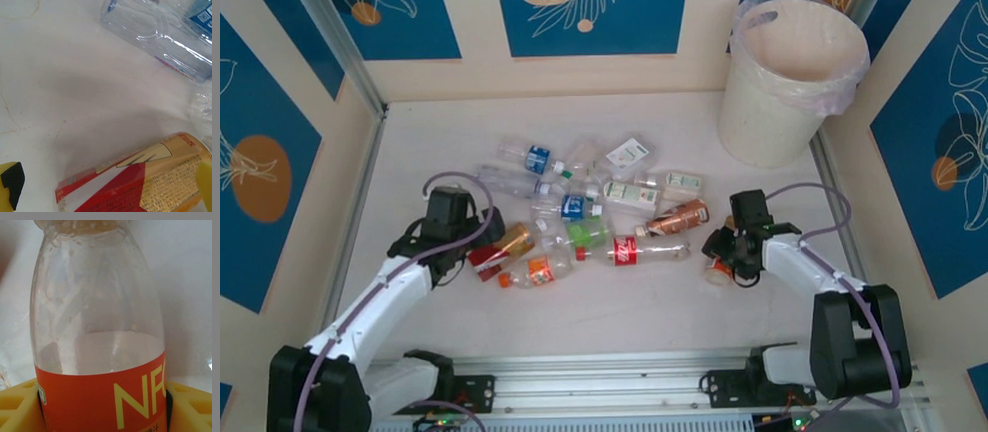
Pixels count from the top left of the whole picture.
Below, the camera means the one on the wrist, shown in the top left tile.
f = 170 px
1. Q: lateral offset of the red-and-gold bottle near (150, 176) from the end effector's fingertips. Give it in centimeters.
Right: 3.4 centimeters
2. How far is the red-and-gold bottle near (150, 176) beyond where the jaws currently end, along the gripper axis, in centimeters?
3.1 centimeters
